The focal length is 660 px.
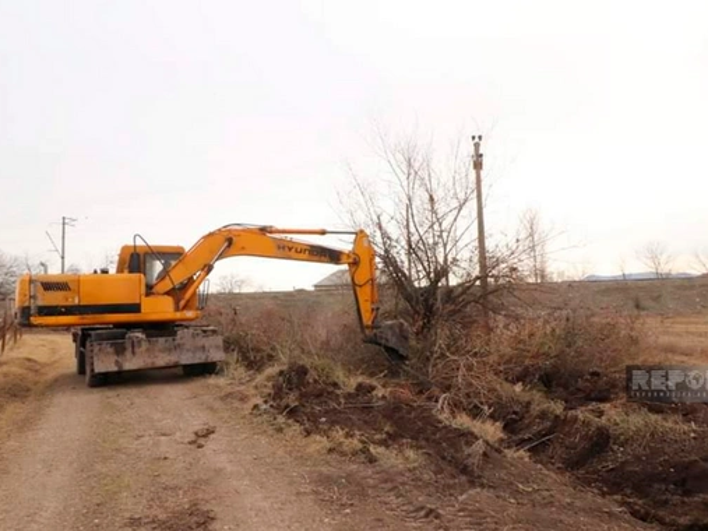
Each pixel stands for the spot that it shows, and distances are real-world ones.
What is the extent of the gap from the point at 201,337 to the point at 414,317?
4634mm

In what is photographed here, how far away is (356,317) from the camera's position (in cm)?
1551

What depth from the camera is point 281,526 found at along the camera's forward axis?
16.4 ft

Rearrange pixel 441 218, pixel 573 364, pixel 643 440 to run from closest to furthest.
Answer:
1. pixel 643 440
2. pixel 573 364
3. pixel 441 218

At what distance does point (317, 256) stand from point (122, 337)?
443cm

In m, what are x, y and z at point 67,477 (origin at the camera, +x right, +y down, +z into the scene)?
(-2.83, 2.09, 6.54)

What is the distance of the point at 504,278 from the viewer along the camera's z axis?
14.8m

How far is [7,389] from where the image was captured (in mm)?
13161

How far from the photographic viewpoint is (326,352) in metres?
14.3

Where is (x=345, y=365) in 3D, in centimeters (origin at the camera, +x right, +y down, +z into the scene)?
(-17, 207, 1367)

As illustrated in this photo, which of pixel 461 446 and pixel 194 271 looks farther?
pixel 194 271

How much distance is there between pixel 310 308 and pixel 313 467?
14.3 metres

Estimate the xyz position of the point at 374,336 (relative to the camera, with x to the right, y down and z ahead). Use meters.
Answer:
(0.42, 1.41, 13.12)

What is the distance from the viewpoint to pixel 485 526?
4.88m

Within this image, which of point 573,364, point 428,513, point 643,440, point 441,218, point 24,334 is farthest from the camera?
point 24,334

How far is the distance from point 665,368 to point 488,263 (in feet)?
15.2

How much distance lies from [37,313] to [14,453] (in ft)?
20.2

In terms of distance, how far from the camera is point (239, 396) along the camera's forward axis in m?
11.2

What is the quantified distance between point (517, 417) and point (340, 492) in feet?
14.3

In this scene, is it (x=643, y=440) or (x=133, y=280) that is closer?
(x=643, y=440)

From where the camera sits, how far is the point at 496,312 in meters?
14.9

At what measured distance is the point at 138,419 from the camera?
955cm

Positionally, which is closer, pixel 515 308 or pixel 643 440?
pixel 643 440
